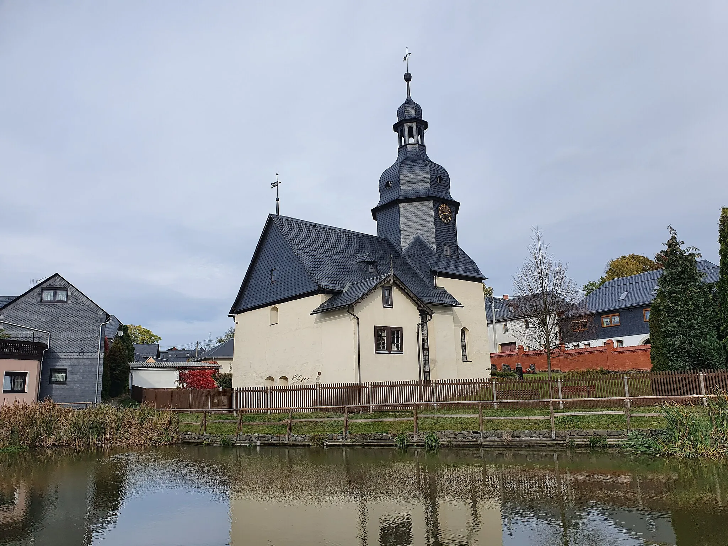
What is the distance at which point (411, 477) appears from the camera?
39.8ft

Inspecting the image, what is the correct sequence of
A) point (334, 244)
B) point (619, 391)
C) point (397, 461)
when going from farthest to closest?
point (334, 244) > point (619, 391) > point (397, 461)

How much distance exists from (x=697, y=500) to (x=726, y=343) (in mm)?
12268

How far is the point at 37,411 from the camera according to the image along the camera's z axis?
64.9 ft

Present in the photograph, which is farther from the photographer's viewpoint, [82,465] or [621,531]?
[82,465]

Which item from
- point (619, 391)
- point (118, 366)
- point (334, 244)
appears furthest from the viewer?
point (118, 366)

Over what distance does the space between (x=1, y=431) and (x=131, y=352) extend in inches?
973

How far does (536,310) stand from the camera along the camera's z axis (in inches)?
1246

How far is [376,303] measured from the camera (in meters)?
25.1

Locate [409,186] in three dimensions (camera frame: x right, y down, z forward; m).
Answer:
(2.77, -5.24, 33.34)

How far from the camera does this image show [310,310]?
26094mm

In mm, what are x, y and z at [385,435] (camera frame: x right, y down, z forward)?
(696, 5276, 17828)

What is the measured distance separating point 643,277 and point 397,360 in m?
30.6

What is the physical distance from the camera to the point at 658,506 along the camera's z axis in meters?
8.74

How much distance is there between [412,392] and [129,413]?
10759mm

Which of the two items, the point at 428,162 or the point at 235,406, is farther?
the point at 428,162

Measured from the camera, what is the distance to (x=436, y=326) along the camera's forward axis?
29047mm

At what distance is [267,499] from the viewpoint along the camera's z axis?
10.3 m

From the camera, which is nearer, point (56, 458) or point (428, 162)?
point (56, 458)

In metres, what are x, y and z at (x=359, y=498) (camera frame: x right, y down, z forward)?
(-0.09, 4.12, 10.05)

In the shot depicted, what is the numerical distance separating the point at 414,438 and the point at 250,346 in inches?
562

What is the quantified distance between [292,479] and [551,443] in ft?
26.3

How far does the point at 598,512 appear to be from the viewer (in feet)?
27.9
